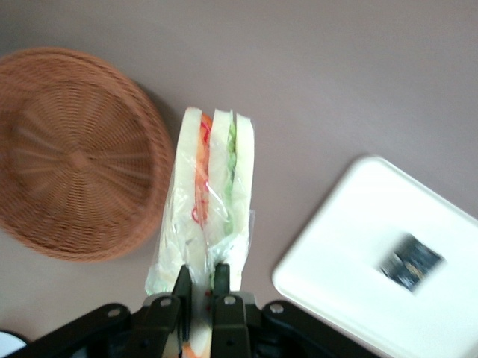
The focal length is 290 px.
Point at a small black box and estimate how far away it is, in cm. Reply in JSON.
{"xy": [410, 261], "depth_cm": 44.4}
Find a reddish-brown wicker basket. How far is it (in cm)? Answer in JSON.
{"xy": [75, 152], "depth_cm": 42.6}
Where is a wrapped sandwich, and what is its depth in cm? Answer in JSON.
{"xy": [211, 186], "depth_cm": 16.5}
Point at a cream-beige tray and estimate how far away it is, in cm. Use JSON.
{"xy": [351, 257], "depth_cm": 46.7}
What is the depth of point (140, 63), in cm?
40.3
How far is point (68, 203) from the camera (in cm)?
44.7
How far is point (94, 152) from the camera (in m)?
0.424
